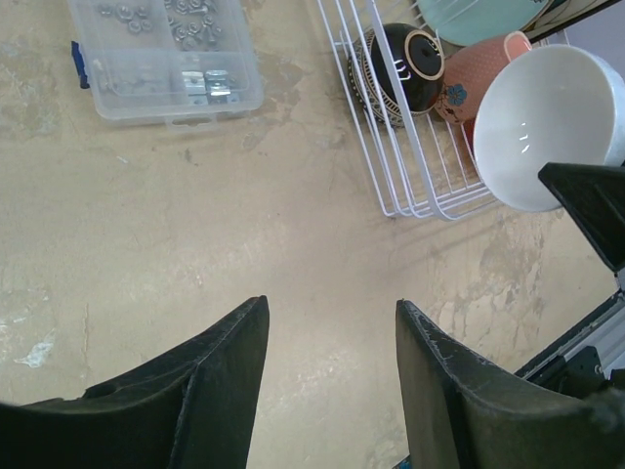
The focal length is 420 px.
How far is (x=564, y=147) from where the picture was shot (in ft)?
0.926

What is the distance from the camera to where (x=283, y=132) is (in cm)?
43.8

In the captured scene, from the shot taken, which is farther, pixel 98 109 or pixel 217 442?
pixel 98 109

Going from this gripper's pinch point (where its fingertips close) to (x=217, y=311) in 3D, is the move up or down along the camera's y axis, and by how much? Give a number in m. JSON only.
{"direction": "down", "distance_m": 0.044}

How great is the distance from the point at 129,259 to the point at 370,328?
0.811ft

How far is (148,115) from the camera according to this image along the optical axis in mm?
350

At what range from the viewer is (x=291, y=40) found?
456mm

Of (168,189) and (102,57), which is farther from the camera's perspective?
(168,189)

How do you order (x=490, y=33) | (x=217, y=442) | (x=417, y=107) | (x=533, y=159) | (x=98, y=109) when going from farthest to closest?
(x=490, y=33), (x=417, y=107), (x=98, y=109), (x=533, y=159), (x=217, y=442)

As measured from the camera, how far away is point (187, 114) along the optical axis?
1.194ft

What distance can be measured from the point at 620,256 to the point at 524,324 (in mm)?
362

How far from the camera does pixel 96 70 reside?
0.327 meters

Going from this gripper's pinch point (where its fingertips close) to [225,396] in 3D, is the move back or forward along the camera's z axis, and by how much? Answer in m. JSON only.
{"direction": "back", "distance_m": 0.050}

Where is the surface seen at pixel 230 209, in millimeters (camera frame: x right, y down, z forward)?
(-75, -23, 404)

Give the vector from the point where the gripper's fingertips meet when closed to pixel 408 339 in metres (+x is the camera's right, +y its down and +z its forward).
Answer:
(0.019, 0.003, -0.037)

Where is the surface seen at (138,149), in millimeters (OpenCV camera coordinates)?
(-148, -73, 375)

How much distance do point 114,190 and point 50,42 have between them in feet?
0.415

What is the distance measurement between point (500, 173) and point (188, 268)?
0.275 metres

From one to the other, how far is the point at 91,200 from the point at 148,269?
7.0 centimetres

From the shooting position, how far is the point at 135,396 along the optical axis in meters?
0.071

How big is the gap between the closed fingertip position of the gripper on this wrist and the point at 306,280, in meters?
0.281

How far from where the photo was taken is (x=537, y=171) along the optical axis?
30.3 centimetres

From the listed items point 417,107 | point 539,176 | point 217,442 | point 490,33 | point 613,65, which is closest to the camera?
point 217,442

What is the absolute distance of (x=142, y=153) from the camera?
376 millimetres

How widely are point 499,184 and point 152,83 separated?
29.0 cm

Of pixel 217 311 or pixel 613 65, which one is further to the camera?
pixel 613 65

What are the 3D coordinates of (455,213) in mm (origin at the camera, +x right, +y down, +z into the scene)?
(187, -27, 533)
